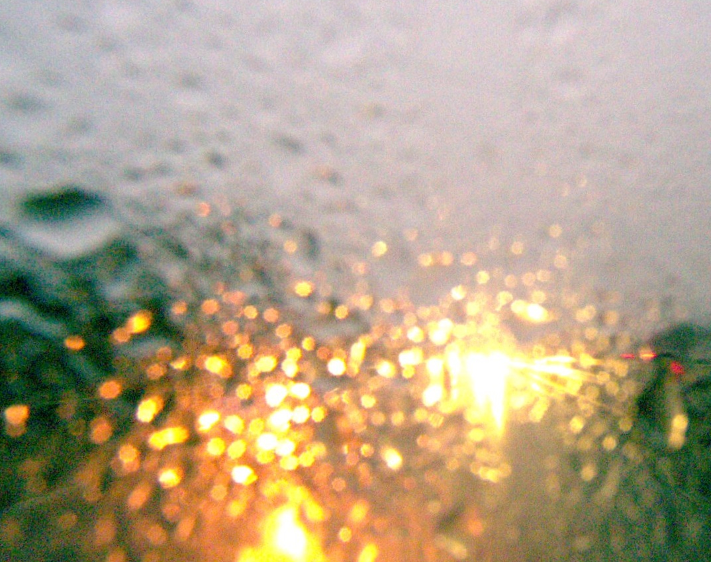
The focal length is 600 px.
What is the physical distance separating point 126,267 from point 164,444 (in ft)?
56.1

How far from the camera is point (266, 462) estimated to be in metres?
8.94

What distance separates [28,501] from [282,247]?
3509 centimetres

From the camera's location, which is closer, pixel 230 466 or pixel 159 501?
pixel 159 501

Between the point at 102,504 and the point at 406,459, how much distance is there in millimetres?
4077

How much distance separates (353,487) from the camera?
297 inches

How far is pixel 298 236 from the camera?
136 ft

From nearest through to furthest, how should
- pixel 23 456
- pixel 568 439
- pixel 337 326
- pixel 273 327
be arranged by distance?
pixel 568 439 < pixel 23 456 < pixel 273 327 < pixel 337 326

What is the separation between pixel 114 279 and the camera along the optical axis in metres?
32.3

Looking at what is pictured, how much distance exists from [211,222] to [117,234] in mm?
7364

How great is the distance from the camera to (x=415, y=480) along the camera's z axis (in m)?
7.52

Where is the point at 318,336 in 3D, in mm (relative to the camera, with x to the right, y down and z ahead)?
(-3068, 5419, 58995)

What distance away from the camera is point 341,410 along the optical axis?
453 inches

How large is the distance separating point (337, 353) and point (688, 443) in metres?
48.8

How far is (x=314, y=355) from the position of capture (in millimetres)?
58294

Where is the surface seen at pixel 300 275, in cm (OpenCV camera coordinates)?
(-342, -18, 4431)

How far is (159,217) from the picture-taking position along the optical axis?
4024 centimetres

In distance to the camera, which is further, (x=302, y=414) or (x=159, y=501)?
(x=302, y=414)

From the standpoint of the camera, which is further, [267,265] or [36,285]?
[267,265]

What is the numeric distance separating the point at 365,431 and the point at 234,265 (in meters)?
30.5

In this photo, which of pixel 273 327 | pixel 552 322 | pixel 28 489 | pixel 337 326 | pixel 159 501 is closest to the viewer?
pixel 552 322

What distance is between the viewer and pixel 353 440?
38.9ft

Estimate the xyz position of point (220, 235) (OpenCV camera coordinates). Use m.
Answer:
(-8.25, -2.65, 42.52)
